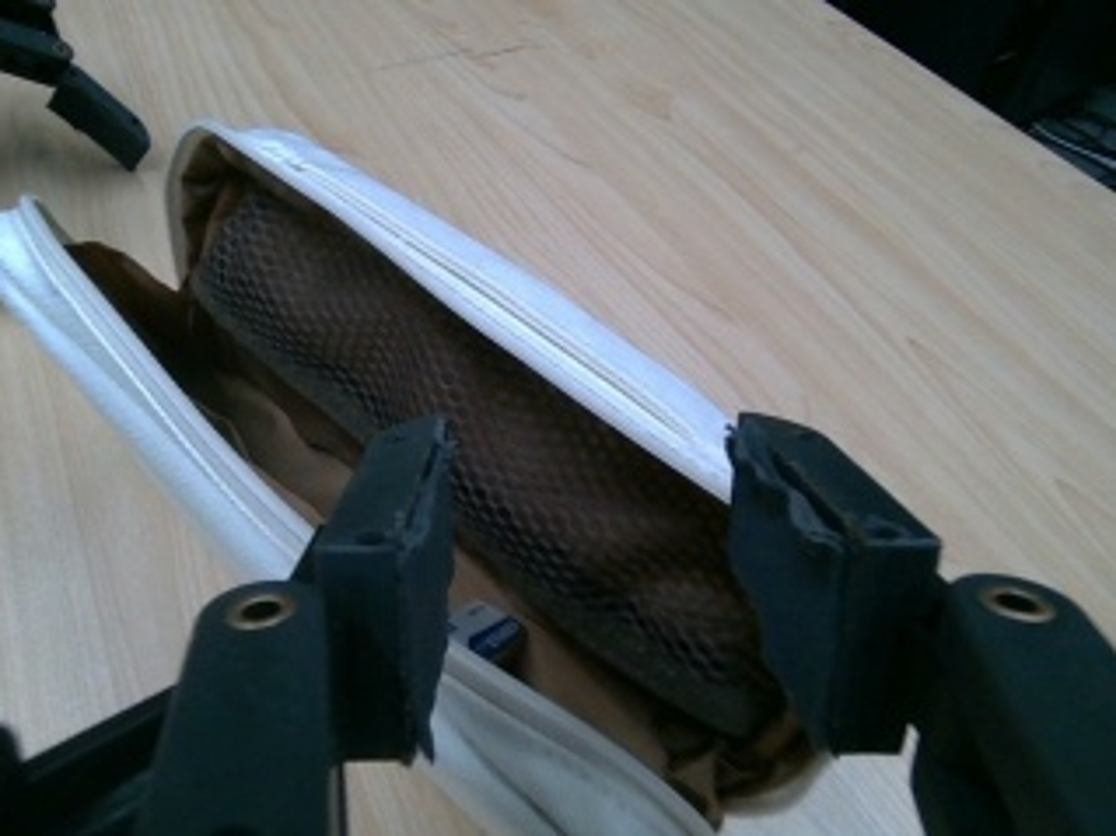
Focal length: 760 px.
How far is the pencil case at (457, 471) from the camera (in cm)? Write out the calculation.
True size ~ 21.7 cm
Endpoints: (171, 175), (765, 788)
Size in pixels = sqrt((765 - 171)**2 + (788 - 175)**2) = 854 px
Depth = focal length * true size / size in pixels = 760 * 21.7 / 854 = 19.3 cm
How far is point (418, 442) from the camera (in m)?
0.093
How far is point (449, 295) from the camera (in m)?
0.157
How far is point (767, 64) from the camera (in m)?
0.432
